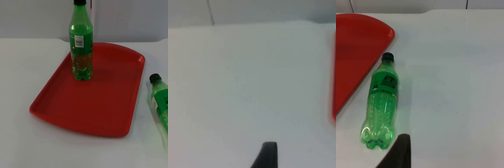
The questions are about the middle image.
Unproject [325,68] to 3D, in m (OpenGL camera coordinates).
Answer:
(0.171, 0.036, -0.611)

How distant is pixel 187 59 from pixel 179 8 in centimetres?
16.3

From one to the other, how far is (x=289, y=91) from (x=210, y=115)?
169 mm

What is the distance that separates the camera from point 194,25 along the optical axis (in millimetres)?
779

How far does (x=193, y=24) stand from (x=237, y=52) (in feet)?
0.60

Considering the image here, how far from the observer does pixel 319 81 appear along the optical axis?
1.909 feet

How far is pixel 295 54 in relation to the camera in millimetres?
658

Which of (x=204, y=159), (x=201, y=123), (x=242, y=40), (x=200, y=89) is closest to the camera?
(x=204, y=159)

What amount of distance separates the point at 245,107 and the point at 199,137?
0.344 feet

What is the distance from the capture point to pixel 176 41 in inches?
28.88

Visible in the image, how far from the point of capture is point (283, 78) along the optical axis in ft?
1.96

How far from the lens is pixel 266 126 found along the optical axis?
0.50 metres

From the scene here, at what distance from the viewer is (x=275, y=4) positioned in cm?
73.9

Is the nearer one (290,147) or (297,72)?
(290,147)

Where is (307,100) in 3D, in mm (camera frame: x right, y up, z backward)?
(114, -35, -542)

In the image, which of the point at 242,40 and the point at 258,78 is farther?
the point at 242,40

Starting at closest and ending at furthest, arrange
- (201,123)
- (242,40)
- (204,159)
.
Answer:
(204,159), (201,123), (242,40)

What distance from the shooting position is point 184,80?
615mm

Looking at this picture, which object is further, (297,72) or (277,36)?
(277,36)

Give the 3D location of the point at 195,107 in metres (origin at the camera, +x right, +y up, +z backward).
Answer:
(-0.113, -0.048, -0.551)

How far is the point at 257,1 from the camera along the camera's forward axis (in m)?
0.73

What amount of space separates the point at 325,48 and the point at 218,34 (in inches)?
11.55

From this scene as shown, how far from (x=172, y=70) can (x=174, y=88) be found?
6.2cm
